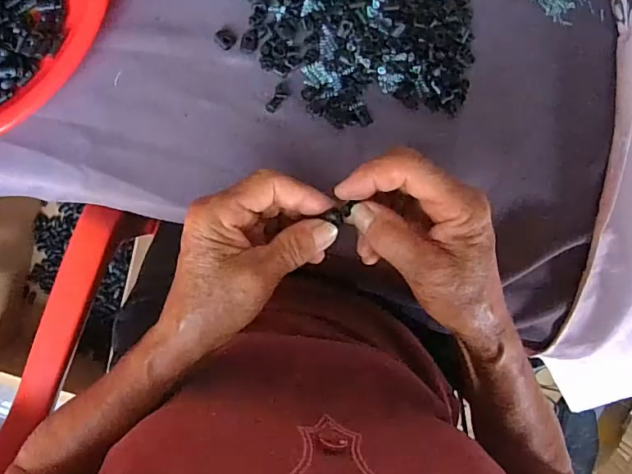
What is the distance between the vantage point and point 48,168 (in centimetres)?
34.1

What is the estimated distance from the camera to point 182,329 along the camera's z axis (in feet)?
0.836

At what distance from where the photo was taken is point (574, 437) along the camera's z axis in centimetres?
78.7

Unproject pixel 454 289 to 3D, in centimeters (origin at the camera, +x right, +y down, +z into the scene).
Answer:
(7.5, 2.5, 26.4)

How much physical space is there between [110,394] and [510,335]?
0.248 metres

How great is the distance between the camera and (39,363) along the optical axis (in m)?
0.361

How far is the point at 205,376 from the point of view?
275 mm

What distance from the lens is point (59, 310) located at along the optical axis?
368mm

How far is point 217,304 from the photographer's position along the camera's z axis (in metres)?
0.252

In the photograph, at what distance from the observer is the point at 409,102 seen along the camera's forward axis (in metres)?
0.383

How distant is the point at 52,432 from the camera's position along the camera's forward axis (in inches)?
11.19

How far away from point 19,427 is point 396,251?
331mm

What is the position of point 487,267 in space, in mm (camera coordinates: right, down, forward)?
(95, 13, 266)

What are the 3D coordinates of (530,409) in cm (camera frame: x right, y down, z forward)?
(15.5, 10.8, 31.4)

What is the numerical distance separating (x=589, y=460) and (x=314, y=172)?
0.822 metres
